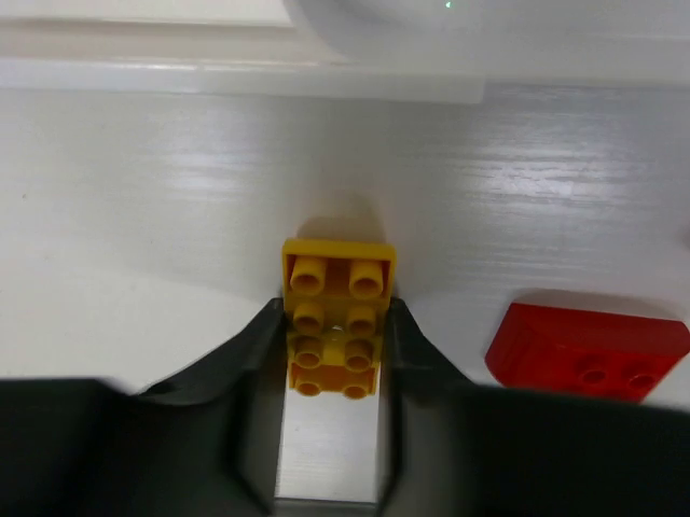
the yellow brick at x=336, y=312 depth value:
13.2 cm.
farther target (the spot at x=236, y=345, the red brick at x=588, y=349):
The red brick at x=588, y=349.
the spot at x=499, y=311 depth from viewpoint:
15.0 cm.
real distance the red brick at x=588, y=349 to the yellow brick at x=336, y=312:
8.1 cm.
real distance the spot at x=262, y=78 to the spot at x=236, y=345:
6.6 cm.
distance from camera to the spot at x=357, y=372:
14.6 cm.
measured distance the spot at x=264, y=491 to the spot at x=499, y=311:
9.6 cm.
